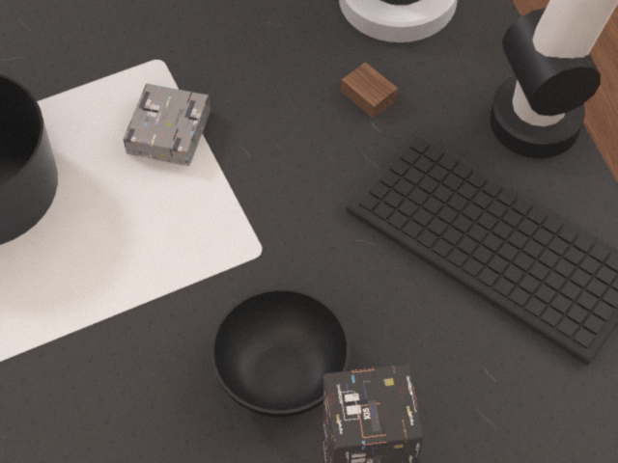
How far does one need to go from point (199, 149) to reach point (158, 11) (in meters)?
0.217

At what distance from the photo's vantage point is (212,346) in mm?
1138

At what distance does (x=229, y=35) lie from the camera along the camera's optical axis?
1412 mm

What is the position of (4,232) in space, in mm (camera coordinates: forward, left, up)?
(1243, 321, -2)

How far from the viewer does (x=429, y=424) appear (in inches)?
45.17

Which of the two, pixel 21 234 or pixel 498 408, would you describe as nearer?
pixel 498 408

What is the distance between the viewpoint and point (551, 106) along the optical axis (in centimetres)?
124.2

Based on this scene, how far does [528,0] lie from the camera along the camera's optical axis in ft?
8.645

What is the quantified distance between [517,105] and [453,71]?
0.116m

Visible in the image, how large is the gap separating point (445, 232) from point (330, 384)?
34.1 centimetres

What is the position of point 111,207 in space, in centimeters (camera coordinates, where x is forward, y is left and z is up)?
(128.2, 21.4, 2.6)

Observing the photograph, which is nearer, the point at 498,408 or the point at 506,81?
the point at 498,408

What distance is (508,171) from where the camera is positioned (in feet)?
4.282

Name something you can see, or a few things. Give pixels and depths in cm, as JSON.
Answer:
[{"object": "block", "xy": [369, 90], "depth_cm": 134.0}]

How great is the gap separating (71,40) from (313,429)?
0.575 m

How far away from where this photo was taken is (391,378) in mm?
954

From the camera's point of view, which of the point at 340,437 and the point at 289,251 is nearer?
the point at 340,437

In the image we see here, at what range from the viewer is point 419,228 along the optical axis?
1.247 metres
